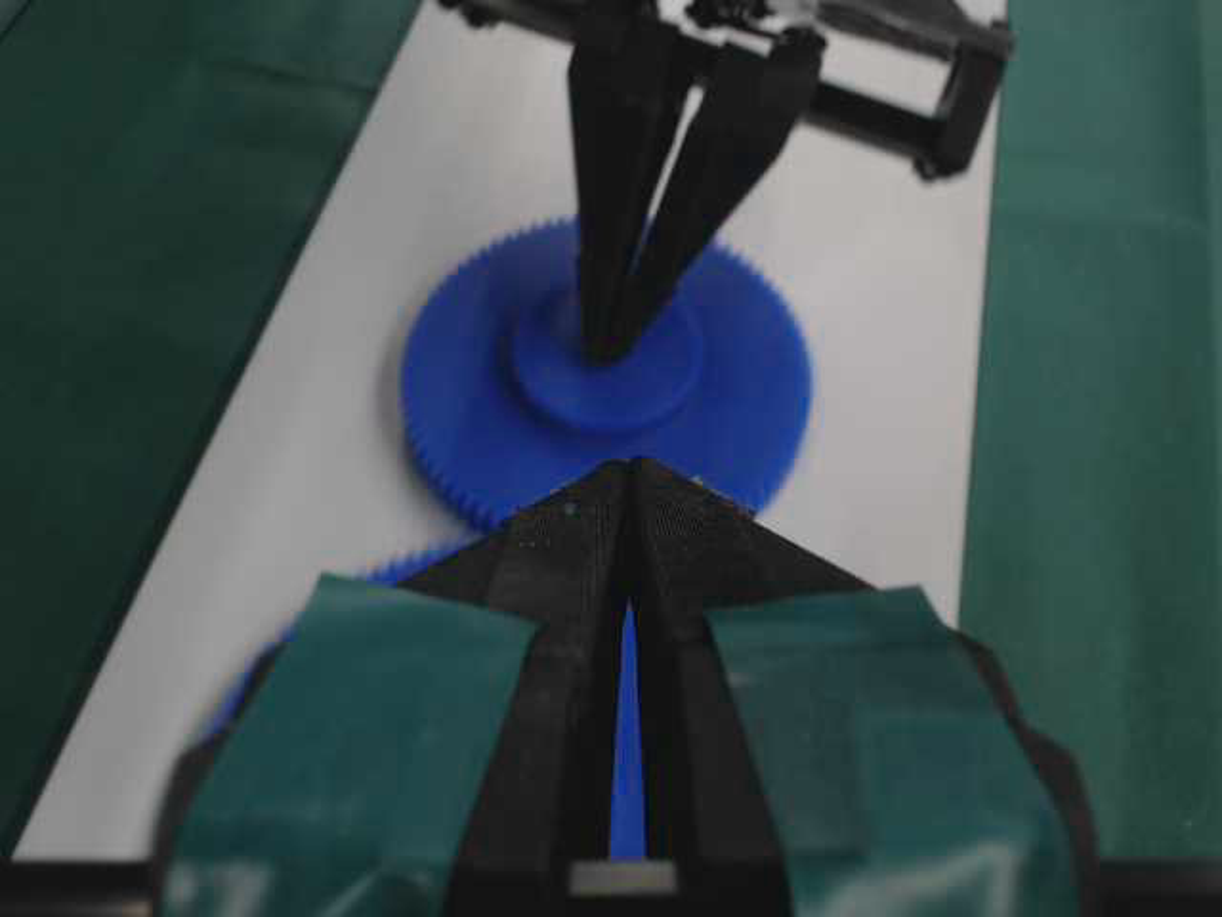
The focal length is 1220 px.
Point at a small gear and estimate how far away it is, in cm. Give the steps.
Pixel: (764, 383)
Opposite edges: (402, 383), (808, 355)
Span in the image = √((808 - 402)² + (383 - 355)²) = 407 px
Actual span ≈ 12.2 cm
Distance = focal length × actual span / span in the image = 1220 × 12.2 / 407 = 36.6 cm
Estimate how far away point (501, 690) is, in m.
0.080
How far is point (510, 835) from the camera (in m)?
0.067
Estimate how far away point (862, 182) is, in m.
0.419
